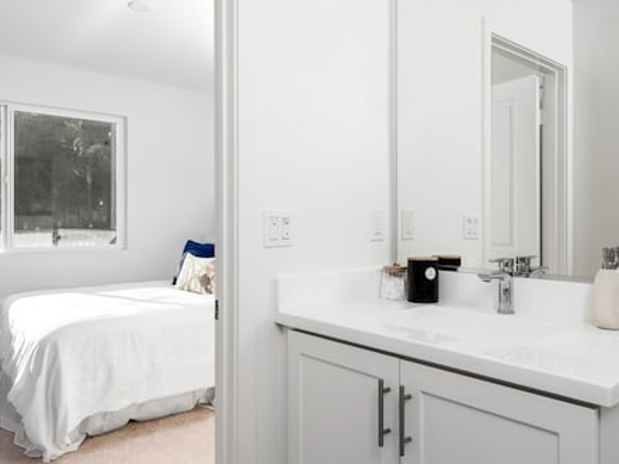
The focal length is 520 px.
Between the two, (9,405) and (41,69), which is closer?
(9,405)

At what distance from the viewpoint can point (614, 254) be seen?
135cm

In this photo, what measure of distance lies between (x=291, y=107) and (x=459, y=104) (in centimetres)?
62

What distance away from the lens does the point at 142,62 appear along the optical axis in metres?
4.07

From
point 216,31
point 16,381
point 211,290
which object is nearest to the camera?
point 216,31

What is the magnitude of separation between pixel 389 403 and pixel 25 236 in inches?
148

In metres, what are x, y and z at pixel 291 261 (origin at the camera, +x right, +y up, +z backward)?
(-0.06, -0.09, -1.60)

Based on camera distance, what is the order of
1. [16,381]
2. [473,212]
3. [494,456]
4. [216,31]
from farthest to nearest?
[16,381] → [473,212] → [216,31] → [494,456]

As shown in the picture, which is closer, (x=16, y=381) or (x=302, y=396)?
(x=302, y=396)

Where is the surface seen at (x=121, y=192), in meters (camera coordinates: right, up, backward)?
(-1.67, 0.35, -4.57)

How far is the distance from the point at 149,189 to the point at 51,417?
2561 millimetres

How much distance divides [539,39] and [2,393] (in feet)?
10.6

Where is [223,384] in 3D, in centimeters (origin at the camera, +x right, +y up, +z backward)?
(-25, -44, -151)

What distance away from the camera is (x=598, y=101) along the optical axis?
1.42m

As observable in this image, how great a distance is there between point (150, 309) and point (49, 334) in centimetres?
60

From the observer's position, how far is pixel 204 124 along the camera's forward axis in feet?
16.6

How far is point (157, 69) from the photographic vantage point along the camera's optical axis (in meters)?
4.26

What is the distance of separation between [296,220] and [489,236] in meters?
0.63

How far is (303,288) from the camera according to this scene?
160 centimetres

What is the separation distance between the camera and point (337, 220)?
1.72 metres

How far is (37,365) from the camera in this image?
2.55 metres

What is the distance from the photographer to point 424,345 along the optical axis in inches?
45.5

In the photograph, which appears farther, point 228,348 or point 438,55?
point 438,55
